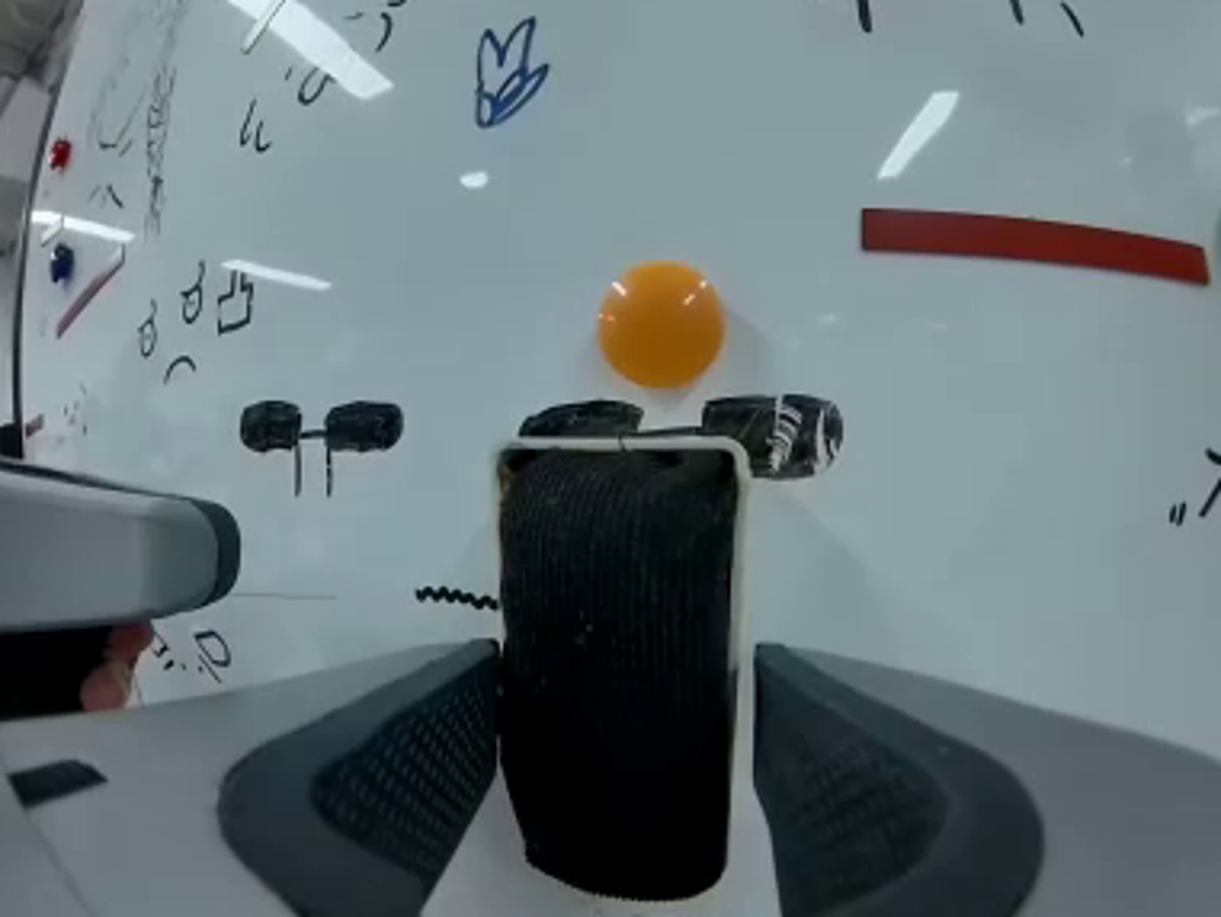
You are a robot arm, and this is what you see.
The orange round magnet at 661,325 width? 2.9 cm.
